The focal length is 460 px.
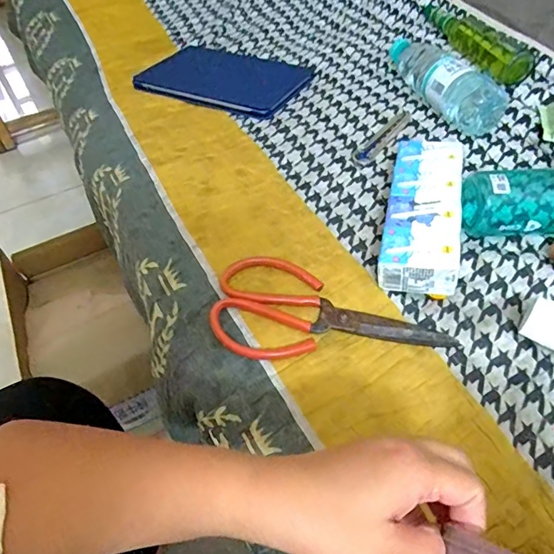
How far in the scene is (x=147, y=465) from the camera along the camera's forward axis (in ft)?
0.831

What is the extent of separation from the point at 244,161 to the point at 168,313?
0.742 feet

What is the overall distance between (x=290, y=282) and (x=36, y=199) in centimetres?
100.2

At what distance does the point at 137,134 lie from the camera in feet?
2.136

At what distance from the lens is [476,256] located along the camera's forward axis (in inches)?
19.38

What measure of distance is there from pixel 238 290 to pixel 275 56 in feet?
1.759

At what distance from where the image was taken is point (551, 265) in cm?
48.4

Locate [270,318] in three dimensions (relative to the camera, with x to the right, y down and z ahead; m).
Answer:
(-0.006, 0.040, 0.445)

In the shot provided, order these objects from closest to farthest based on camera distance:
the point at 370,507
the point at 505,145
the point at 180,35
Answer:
the point at 370,507
the point at 505,145
the point at 180,35

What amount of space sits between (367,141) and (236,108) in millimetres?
200

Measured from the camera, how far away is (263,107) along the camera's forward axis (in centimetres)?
67.7

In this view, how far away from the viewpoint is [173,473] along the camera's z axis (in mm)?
246

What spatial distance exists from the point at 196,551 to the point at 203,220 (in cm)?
48.4

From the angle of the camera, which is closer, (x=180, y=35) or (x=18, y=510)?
(x=18, y=510)

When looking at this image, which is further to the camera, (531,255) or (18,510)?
(531,255)

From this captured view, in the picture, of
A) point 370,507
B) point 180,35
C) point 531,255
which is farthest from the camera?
point 180,35

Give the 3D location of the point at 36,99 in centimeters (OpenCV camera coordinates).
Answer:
(-104.7, -77.3, 201.8)

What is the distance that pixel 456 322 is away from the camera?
0.448 m

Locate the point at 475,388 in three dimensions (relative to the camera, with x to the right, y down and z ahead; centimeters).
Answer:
(17.5, 9.9, 40.9)

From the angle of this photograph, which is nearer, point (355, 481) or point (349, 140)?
point (355, 481)

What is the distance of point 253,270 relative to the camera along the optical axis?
0.471m

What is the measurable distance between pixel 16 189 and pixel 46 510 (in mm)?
1175

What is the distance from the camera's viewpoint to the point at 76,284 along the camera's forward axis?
0.812 m
